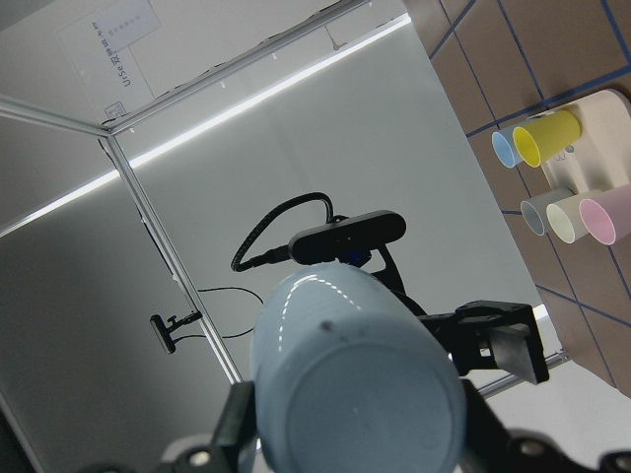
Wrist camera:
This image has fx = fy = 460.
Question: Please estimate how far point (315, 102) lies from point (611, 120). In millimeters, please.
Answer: about 1784mm

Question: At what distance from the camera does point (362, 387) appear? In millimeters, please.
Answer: about 124mm

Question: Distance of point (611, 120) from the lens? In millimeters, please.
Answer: about 670mm

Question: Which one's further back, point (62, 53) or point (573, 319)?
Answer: point (62, 53)

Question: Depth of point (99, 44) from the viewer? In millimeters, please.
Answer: about 2312mm

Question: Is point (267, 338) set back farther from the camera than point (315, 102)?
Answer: no

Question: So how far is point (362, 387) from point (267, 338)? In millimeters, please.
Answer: about 39mm

